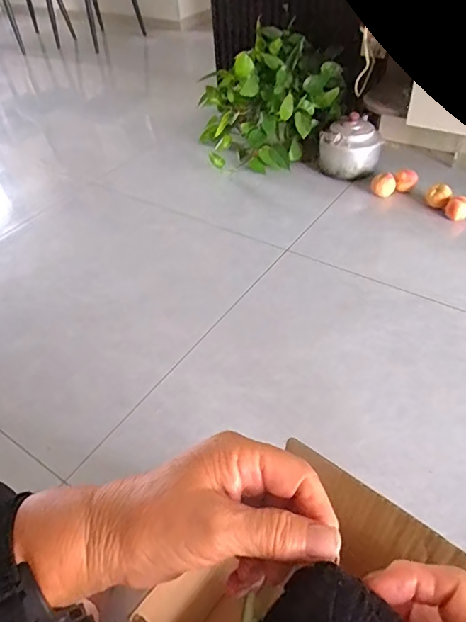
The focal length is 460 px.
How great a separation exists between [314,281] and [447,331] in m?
0.335

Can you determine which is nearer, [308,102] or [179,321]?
[179,321]

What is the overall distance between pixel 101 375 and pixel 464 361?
771 millimetres

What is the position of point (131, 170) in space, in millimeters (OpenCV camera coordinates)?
(-383, -530, 1727)

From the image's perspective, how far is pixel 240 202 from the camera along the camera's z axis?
62.30 inches

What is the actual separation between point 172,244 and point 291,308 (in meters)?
0.468

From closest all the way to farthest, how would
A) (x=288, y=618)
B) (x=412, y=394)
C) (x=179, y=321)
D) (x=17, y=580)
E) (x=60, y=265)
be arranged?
1. (x=288, y=618)
2. (x=17, y=580)
3. (x=412, y=394)
4. (x=179, y=321)
5. (x=60, y=265)

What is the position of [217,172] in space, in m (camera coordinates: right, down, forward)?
(-0.056, -0.482, 1.596)

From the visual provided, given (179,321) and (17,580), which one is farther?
(179,321)

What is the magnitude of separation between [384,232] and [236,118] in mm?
687

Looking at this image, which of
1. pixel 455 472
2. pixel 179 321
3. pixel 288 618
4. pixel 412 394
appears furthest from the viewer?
pixel 179 321

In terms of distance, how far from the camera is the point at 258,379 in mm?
965

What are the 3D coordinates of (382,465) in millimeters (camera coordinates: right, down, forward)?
(265, 274, 812)

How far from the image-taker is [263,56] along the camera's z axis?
1606mm

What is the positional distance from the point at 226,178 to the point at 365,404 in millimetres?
1000

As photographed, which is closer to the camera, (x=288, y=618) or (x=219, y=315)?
(x=288, y=618)

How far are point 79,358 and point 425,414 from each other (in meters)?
0.739

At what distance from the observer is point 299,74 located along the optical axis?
5.137 feet

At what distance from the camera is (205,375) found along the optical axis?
0.985 meters

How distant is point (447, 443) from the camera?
82.7cm

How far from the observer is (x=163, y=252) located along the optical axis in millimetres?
1363

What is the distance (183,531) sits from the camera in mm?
216

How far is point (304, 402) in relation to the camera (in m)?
0.904
